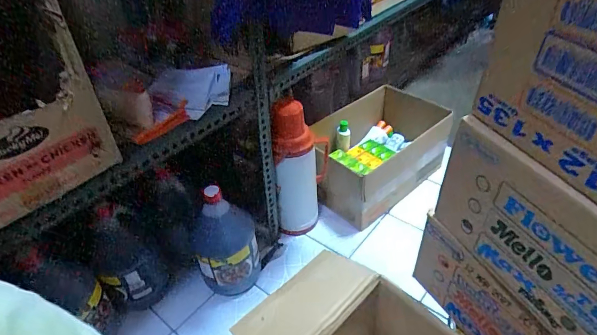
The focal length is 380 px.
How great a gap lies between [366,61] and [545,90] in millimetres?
1057

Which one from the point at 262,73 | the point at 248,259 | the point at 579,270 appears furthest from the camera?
the point at 248,259

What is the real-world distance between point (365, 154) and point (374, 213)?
0.18 m

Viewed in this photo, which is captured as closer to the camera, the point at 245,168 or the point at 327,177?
the point at 245,168

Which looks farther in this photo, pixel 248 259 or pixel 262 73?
pixel 248 259

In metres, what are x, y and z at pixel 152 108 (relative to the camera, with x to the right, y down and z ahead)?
(-0.238, -0.097, 0.627)

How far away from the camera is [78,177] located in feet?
1.72

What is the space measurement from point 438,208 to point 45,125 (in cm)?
49.7

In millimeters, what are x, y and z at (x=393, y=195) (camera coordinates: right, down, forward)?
(267, 79, 1078)

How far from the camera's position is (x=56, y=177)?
50.4 centimetres

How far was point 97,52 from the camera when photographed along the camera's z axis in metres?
0.59

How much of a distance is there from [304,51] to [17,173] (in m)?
0.54

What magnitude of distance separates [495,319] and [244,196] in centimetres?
64.7

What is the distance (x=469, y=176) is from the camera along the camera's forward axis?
0.41m

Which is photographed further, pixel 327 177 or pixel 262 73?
pixel 327 177

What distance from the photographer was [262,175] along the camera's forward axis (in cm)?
89.7

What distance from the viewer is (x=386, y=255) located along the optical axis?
111.6 centimetres

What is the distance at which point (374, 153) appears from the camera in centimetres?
116.0

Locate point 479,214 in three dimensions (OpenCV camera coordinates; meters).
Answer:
(0.191, 0.049, 0.406)

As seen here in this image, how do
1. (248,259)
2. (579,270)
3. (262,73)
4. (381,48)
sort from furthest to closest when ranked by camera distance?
(381,48), (248,259), (262,73), (579,270)

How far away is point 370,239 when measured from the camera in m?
1.11

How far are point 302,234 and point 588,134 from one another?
84.5 centimetres

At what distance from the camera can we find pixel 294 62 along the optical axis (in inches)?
32.96
